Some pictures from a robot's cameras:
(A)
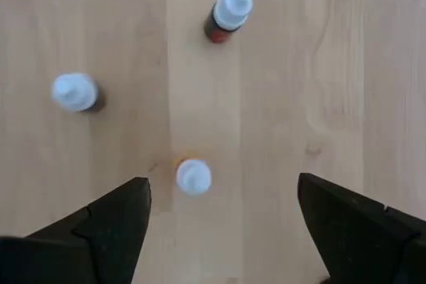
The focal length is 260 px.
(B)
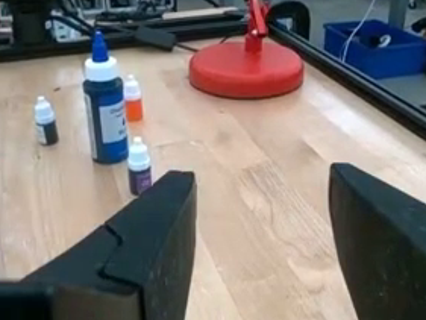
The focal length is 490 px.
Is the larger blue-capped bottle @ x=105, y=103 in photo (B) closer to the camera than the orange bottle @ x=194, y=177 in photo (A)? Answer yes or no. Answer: No.
